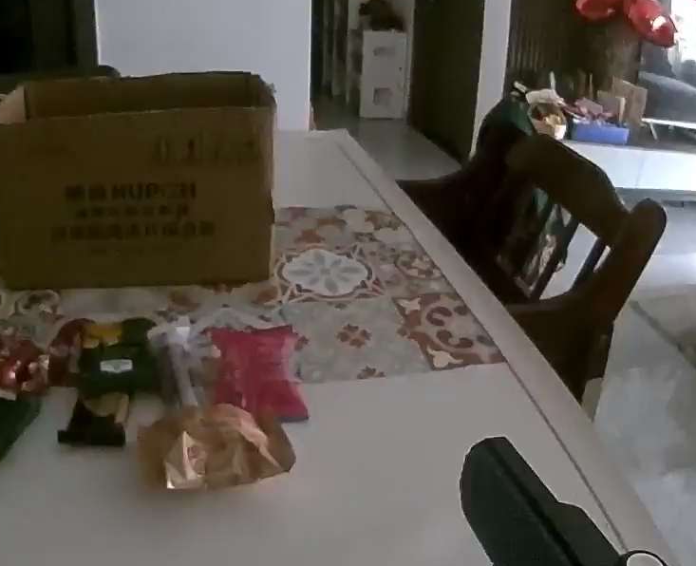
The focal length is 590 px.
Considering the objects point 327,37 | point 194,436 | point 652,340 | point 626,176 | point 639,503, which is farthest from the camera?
point 327,37

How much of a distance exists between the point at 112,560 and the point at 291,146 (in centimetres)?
66.1

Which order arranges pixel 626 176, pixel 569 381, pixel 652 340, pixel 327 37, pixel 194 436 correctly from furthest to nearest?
pixel 327 37 → pixel 626 176 → pixel 652 340 → pixel 569 381 → pixel 194 436

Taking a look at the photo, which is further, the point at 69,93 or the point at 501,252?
the point at 501,252

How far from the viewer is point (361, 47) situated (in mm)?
3592

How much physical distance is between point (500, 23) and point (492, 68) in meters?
0.236

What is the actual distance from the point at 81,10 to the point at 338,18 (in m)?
2.752

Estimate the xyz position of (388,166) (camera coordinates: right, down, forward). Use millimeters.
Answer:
(223, -599, 3018)

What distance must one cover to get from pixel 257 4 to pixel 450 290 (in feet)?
4.148

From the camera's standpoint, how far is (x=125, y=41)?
140.4 cm

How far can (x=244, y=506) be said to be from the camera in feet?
0.958

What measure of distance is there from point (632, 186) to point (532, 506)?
2848mm

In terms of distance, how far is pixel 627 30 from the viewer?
2.375 m

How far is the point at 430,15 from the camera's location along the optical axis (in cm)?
328.6

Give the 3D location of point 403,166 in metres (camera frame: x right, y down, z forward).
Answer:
(0.299, -0.601, 3.030)

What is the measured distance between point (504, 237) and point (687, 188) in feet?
8.159

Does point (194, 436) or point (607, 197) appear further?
point (607, 197)

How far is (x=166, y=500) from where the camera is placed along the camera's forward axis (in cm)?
28.7

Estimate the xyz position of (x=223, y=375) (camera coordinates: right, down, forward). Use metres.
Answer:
(-0.076, 0.058, 0.355)

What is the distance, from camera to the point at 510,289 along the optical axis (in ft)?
2.415

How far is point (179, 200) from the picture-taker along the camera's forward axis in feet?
1.415

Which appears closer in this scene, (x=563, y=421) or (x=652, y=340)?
(x=563, y=421)

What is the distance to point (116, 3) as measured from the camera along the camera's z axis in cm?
134.3
